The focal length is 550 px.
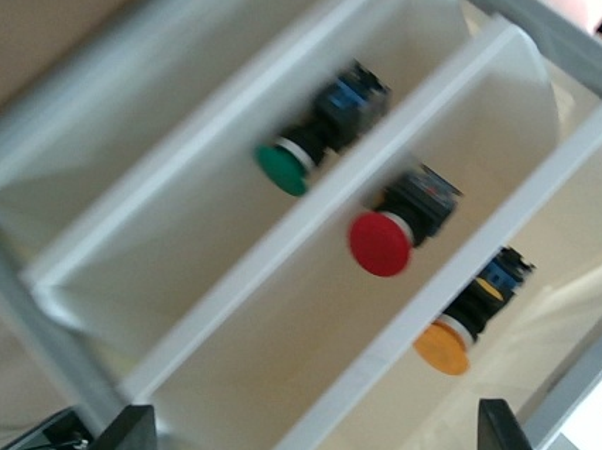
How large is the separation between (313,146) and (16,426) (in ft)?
1.40

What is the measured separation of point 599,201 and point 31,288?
305 mm

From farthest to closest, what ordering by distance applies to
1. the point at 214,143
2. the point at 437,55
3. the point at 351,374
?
the point at 437,55, the point at 214,143, the point at 351,374

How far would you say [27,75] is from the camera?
0.935 feet

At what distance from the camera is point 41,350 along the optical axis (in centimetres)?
24.8

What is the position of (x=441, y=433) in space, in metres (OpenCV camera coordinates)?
(0.119, 0.177, 0.457)

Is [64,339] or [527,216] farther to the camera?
[64,339]

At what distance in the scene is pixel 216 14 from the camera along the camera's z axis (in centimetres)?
30.1

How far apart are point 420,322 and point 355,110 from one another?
13.8 cm

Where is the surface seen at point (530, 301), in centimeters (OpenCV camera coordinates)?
(21.6, 7.2, 50.0)

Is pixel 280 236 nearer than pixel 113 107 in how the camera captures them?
Yes

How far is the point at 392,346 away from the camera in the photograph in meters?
0.23

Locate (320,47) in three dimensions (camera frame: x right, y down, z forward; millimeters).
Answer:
(10, -92, 279)

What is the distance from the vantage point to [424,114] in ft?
0.81

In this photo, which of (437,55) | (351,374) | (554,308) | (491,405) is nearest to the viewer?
(491,405)

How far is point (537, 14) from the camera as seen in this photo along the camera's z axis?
0.25m

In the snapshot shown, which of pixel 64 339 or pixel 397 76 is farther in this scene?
pixel 397 76

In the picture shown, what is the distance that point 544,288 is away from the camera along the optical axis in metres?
0.48

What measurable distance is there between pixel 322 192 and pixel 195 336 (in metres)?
0.08

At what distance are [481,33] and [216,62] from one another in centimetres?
15.1

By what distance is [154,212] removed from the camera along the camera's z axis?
27.8 centimetres

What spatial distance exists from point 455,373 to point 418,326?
78mm

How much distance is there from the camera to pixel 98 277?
282mm
